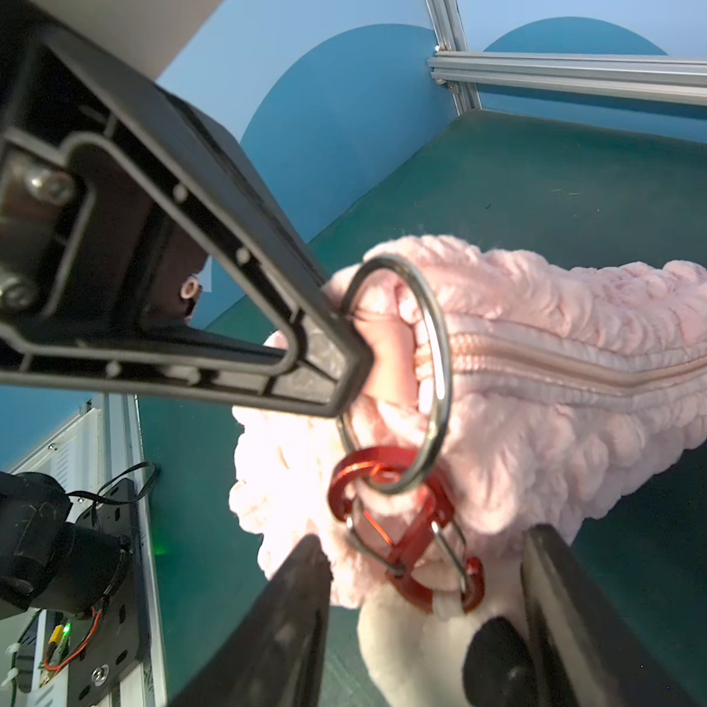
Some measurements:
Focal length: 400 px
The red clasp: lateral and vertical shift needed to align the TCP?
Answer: The gripper is lined up with the red clasp once it moves 0.8 cm left and 2.5 cm up.
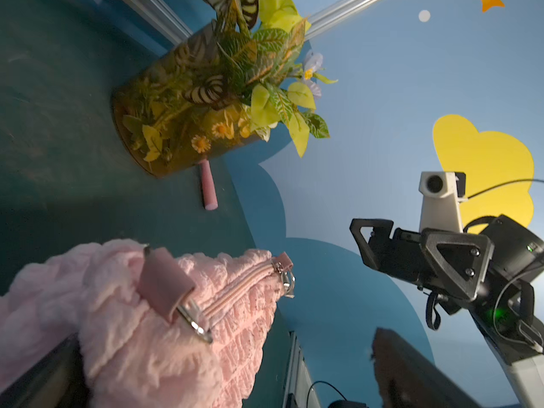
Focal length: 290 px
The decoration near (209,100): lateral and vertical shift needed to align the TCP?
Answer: The gripper is lined up with the decoration near (209,100) once it moves 2.9 cm left and 0.4 cm up.
